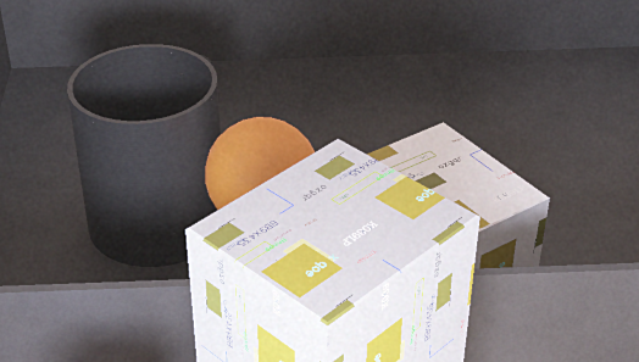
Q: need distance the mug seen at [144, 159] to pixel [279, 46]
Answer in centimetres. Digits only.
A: 27.1
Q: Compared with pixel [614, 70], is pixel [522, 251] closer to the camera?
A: Yes.
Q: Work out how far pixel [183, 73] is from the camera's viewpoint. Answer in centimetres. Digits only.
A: 72.4
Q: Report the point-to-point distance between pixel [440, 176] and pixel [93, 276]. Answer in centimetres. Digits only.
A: 22.2
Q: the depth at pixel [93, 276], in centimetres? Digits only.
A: 70.6
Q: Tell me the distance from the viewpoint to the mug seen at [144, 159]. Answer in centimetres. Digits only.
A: 66.4
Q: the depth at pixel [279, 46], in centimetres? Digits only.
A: 90.8
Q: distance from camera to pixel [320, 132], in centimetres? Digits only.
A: 83.3
